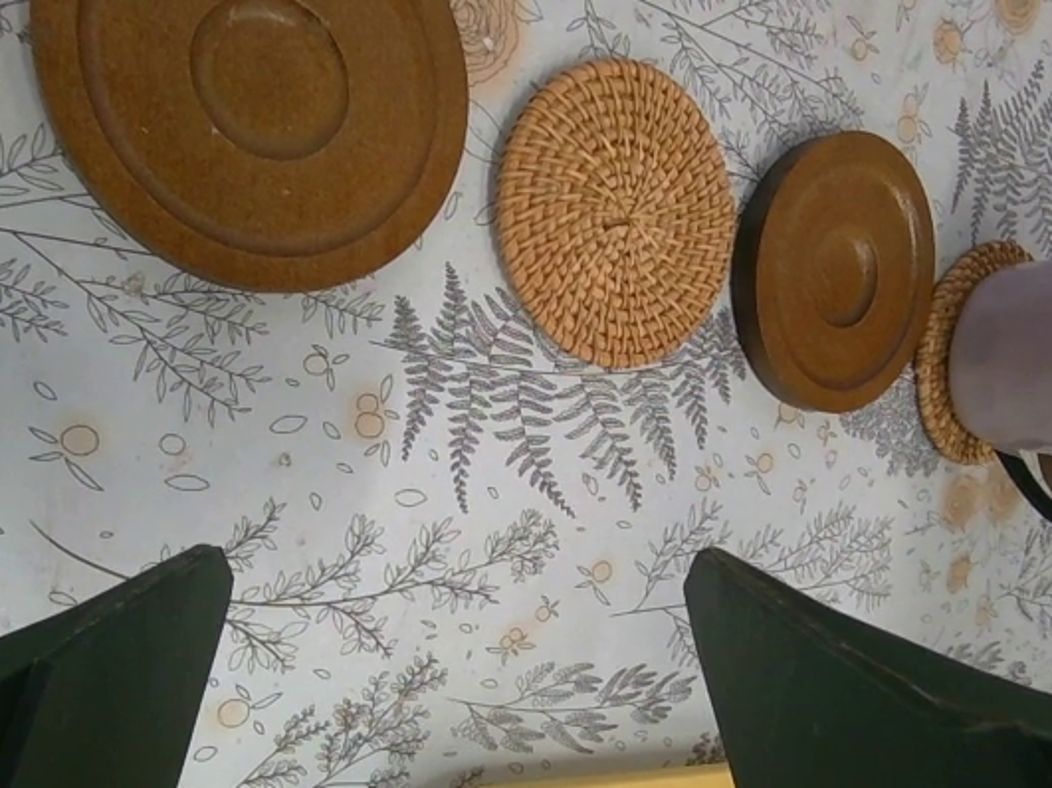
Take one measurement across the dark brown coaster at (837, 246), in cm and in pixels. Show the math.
Real size ≈ 10.5 cm
Edge pixels: (833, 135), (833, 410)
Size in the image = 410 − 135 = 275 px
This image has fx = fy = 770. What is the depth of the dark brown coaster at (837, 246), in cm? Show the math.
Depth = focal length × real size ÷ size in the image = 770 × 10.5 ÷ 275 = 29.4 cm
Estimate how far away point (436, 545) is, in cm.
24.7
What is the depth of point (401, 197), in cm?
21.3
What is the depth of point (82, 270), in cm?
18.9
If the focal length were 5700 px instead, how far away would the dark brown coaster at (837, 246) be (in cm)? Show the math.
Depth = focal length × real size ÷ size in the image = 5700 × 10.5 ÷ 275 = 217.6 cm
